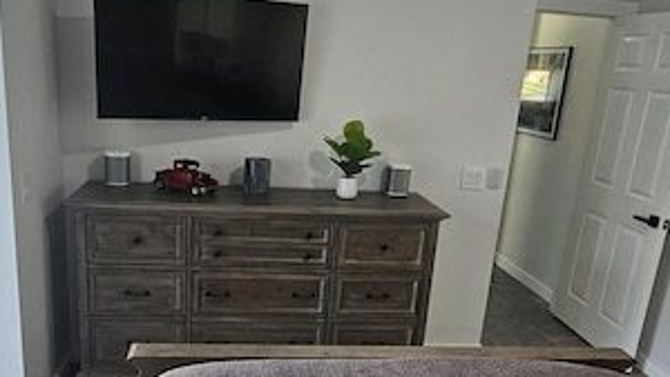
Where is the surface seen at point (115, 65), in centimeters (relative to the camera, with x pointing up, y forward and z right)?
(52, 243, -95)

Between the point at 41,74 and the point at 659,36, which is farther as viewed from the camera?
the point at 659,36

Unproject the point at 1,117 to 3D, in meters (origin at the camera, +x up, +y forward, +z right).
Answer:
(0.25, 1.94, -1.17)

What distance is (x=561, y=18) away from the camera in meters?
4.46

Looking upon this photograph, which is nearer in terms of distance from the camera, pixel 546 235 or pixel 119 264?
pixel 119 264

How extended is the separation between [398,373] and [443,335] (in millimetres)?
1834

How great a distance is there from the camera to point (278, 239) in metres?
2.54

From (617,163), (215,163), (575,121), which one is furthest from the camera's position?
(575,121)

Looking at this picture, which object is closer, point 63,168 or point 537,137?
point 63,168

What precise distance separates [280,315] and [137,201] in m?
0.82

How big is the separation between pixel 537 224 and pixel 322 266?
2592 mm

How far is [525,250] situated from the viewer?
4738 millimetres

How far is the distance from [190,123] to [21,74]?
0.85 meters

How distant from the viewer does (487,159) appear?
3.15 m

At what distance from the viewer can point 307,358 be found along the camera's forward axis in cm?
177

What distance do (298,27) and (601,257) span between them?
236cm

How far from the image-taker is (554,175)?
4445 mm

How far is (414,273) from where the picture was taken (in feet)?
8.83

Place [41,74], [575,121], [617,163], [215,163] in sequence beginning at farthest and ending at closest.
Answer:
[575,121]
[617,163]
[215,163]
[41,74]

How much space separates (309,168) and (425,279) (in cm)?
82

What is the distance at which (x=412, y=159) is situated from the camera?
10.1ft

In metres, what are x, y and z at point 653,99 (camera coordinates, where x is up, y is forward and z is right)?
(0.48, 3.34, 1.74)

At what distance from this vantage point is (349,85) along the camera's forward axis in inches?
115
